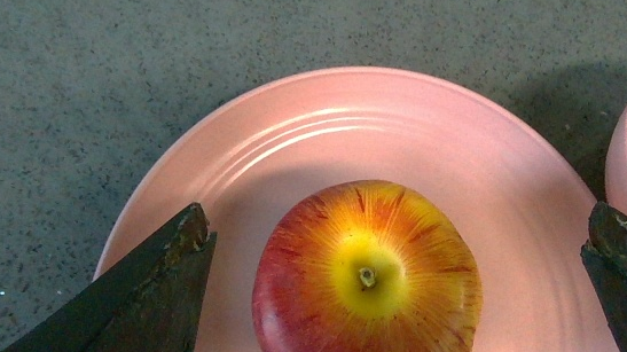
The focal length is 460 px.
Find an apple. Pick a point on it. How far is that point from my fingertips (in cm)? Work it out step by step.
Where the fingertips would meet: pixel (388, 209), depth ≈ 10.2 cm
Apple: pixel (367, 292), depth ≈ 12.5 cm
Forward = object depth − fingertip depth = 12.5 − 10.2 = 2.3 cm
Right of the fingertips ≈ -0.4 cm
Down from the fingertips ≈ 2.8 cm
Distance = √(forward² + right² + down²) = √(2.3² + (-0.4)² + 2.8²) = 3.6 cm
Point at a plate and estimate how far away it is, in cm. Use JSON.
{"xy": [308, 132], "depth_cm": 21.3}
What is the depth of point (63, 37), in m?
0.26
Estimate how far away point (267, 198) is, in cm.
20.2
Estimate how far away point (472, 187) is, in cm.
20.6
